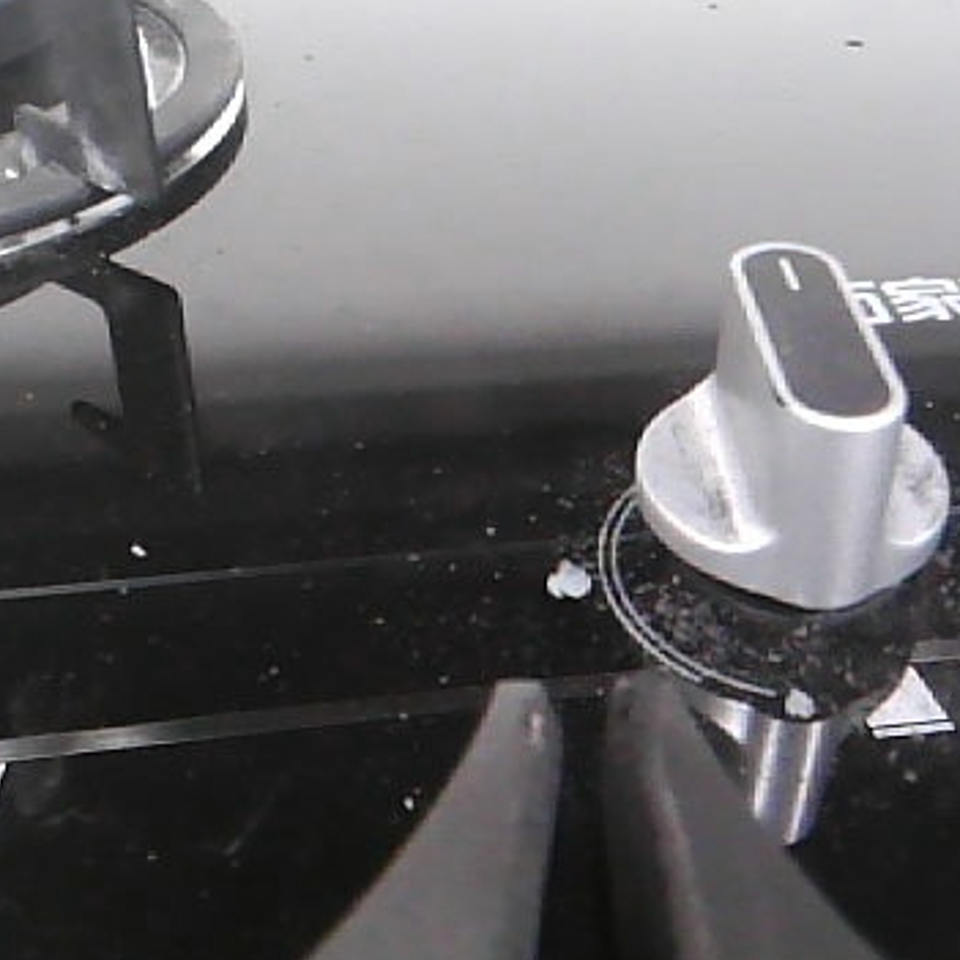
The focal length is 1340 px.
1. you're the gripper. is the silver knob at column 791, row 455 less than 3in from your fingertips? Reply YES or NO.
YES.
